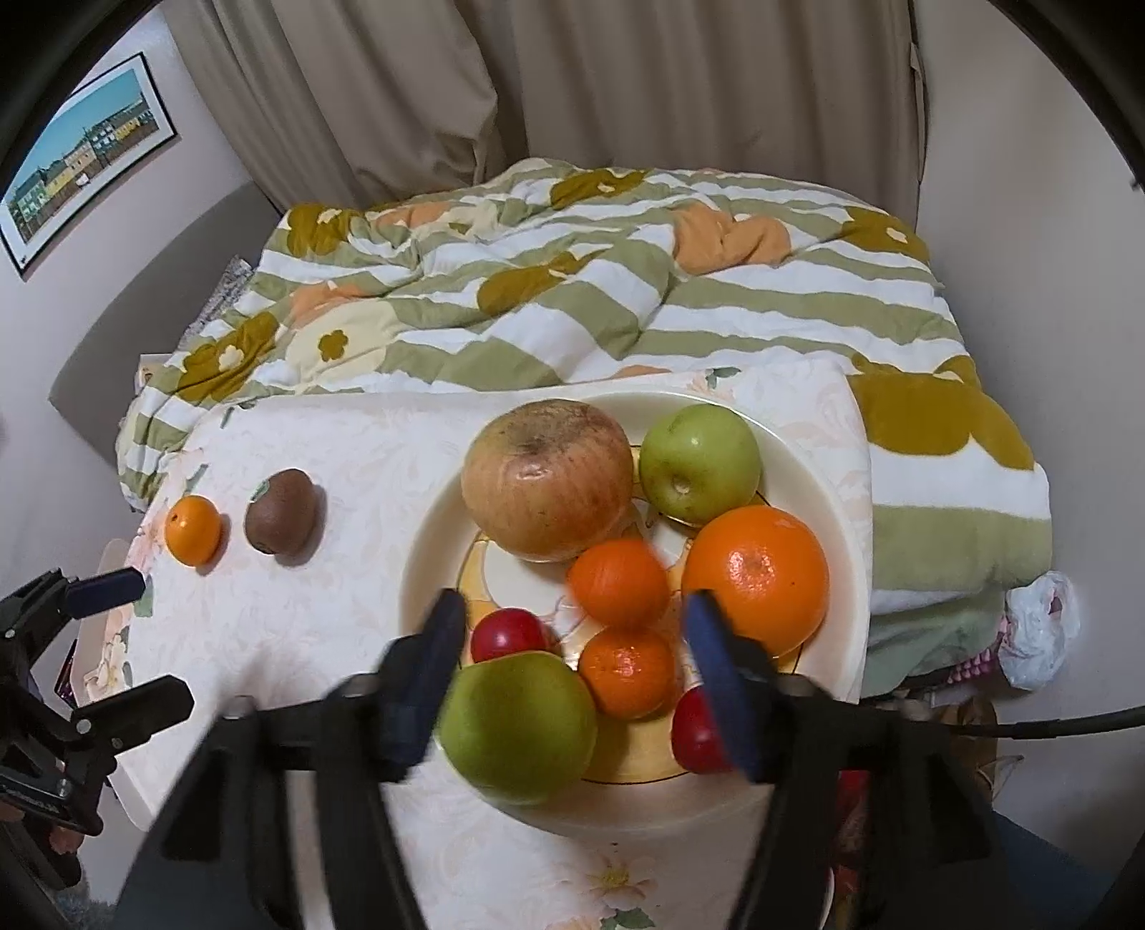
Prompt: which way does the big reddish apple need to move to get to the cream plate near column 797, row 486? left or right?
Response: right

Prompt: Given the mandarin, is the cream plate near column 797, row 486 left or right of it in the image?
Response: right

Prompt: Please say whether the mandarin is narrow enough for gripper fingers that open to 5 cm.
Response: Yes

